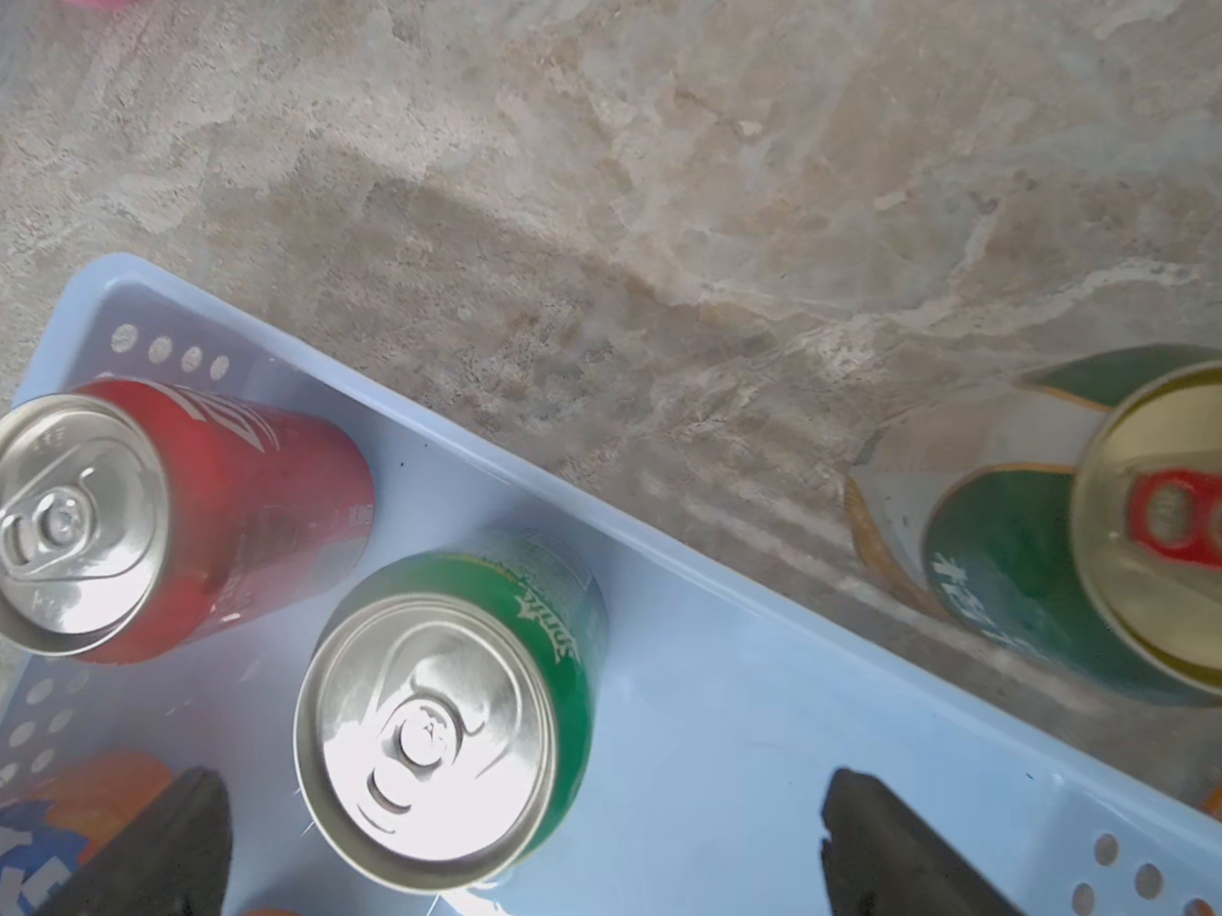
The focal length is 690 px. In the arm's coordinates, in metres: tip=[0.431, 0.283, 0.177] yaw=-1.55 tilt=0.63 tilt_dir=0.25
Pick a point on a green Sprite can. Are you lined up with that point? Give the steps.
Green Sprite can: pixel (447, 690)
Spot straight below the gripper: (562, 717)
Gap right in the picture ≈ -0.023 m
Gap up in the picture ≈ 0.003 m
Picture right, in the arm's axes = (cos(yaw), sin(yaw)) = (cos(-1.55), sin(-1.55)) = (0.021, -1.000)
Picture up, in the arm's axes = (-sin(yaw), cos(yaw)) = (1.000, 0.021)
Move = gap right · picture right + gap up · picture up = -0.023 · (0.021, -1.000) + 0.003 · (1.000, 0.021) = (0.003, 0.023) m
Goal = tip + move = (0.431, 0.283) + (0.003, 0.023) = (0.434, 0.306) m
Length of the move = √(0.003² + 0.023²) = 0.023 m
Lined up (within 0.02 m)? 0.023 ≥ 0.02, so no
